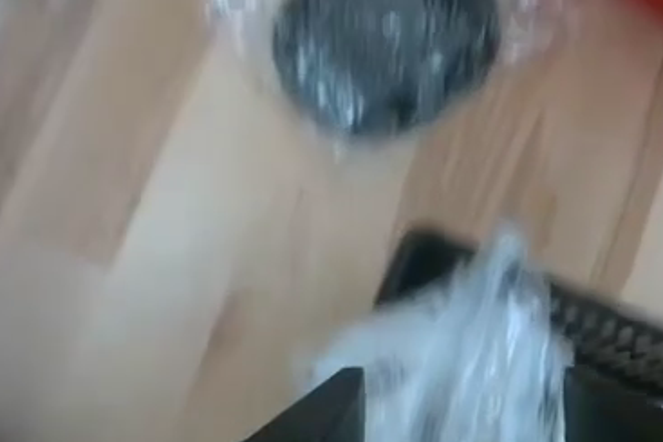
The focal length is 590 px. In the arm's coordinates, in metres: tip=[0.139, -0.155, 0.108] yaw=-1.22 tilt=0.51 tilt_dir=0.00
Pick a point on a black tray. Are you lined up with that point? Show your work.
Black tray: pixel (634, 350)
Where the gripper would land: (427, 385)
Error right in the picture: about 0.081 m
Error up in the picture: about 0.011 m
Picture right, in the arm's axes = (cos(yaw), sin(yaw)) = (cos(-1.22), sin(-1.22)) = (0.344, -0.939)
Picture up, in the arm's axes = (-sin(yaw), cos(yaw)) = (0.939, 0.344)
Move = error right * picture right + error up * picture up = 0.081 * (0.344, -0.939) + 0.011 * (0.939, 0.344) = (0.038, -0.072) m
New position = tip + move = (0.139, -0.155) + (0.038, -0.072) = (0.177, -0.227) m
Distance to move = sqrt(0.038^2 + (-0.072)^2) = 0.081 m
Lined up (within 0.02 m)? 0.081 >= 0.02, so no
